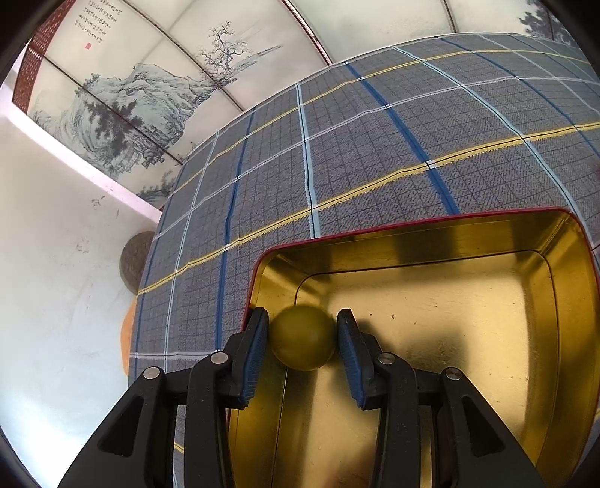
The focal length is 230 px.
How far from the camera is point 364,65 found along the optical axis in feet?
0.904

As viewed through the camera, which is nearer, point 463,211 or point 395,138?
point 463,211

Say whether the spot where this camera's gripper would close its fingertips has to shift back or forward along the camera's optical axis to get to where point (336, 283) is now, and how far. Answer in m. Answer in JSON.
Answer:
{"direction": "forward", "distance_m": 0.020}

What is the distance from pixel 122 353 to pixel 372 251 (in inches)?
38.58

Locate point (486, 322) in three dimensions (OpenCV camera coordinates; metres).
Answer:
(0.101, 0.037, 0.091)

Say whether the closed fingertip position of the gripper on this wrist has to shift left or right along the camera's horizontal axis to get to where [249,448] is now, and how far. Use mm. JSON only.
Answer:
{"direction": "left", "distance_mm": 30}

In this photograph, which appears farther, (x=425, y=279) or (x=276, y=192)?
(x=276, y=192)

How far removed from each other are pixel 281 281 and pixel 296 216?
8.0cm

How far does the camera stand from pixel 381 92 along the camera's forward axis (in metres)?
0.219

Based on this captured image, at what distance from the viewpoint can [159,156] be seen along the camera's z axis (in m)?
1.052

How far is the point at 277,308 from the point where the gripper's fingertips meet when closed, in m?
0.015

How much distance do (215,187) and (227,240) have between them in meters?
0.122

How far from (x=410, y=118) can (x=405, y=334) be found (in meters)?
0.196

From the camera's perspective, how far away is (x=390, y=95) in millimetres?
209

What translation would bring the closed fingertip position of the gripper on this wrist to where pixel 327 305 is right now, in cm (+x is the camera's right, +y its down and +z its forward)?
(1.8, -0.2, 1.7)

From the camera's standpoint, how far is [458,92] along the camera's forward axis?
0.160 metres

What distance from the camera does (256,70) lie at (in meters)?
0.656

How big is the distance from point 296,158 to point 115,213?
159.7 cm

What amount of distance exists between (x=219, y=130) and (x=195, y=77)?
607 millimetres

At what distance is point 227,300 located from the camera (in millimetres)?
200

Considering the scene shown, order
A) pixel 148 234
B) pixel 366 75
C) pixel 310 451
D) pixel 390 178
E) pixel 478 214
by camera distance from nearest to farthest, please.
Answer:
pixel 478 214 → pixel 310 451 → pixel 390 178 → pixel 366 75 → pixel 148 234

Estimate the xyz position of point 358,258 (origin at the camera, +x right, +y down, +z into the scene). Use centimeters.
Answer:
(3.1, 0.2, 12.3)

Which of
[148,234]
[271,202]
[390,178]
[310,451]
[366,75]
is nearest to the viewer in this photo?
[310,451]

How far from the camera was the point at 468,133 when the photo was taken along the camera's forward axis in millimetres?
139

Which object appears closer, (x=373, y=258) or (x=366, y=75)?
(x=373, y=258)

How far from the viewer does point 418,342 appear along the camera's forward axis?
10.9 cm

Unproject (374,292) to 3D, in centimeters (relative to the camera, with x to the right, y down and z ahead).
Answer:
(4.5, 2.3, 13.5)
